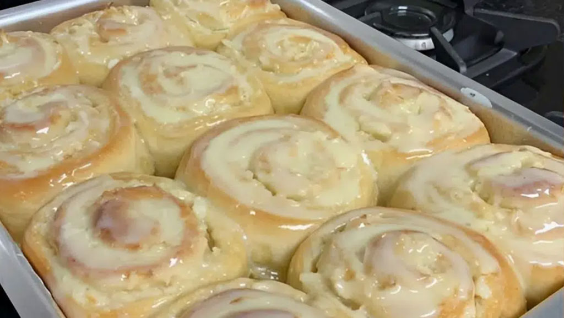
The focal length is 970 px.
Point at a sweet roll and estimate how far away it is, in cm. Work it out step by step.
Position in the image: (277, 181)
Edge pixels: (179, 169), (375, 191)
Size in pixels = √((375 - 179)² + (191 - 169)²) = 197 px
Real size ≈ 8.0 cm
Distance = focal length · real size / size in pixels = 970 · 8.0 / 197 = 39.4 cm
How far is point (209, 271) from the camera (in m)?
0.36
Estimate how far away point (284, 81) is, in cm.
46.2
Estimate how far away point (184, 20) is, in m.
0.51
